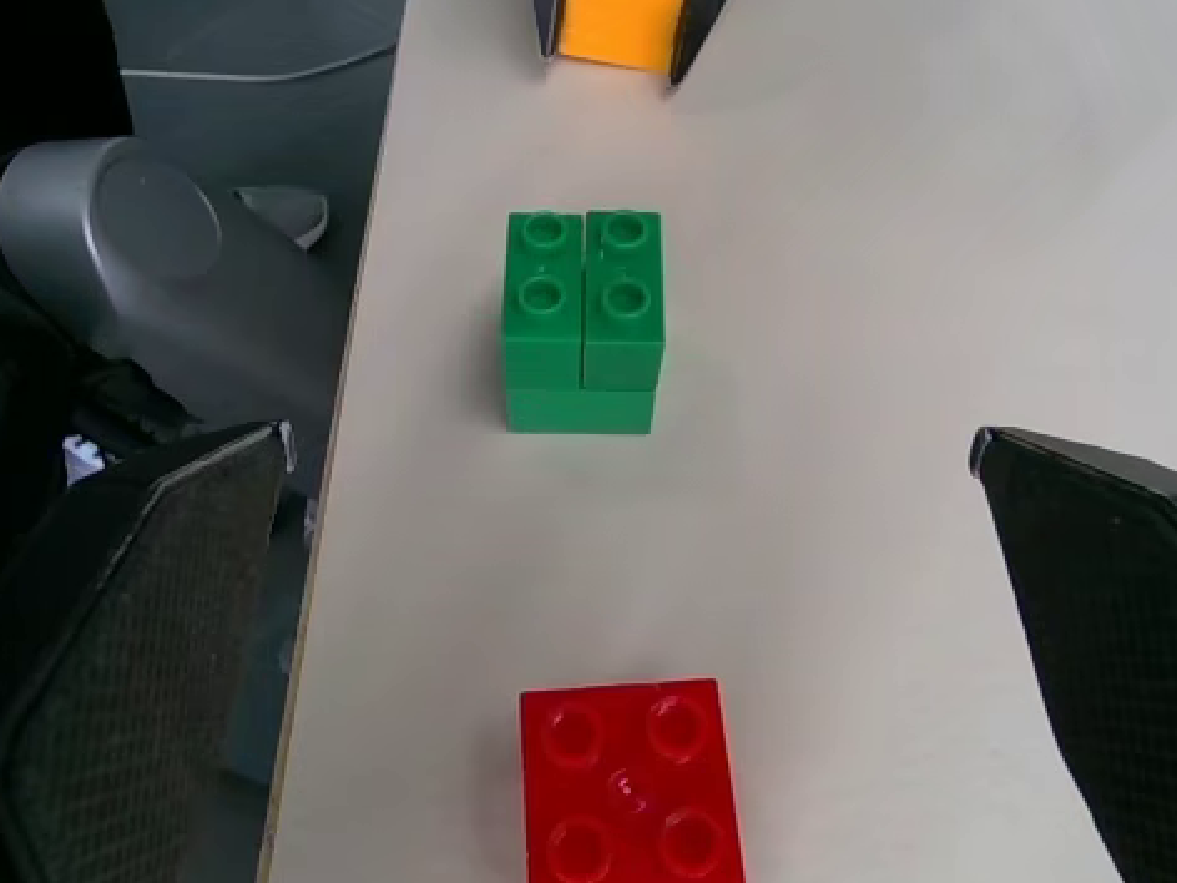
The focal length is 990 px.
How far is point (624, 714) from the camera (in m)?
0.157
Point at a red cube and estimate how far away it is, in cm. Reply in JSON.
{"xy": [627, 767], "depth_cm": 15.4}
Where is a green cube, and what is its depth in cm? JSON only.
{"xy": [622, 357], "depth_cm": 19.7}
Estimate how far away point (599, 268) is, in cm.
20.1
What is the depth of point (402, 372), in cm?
24.6
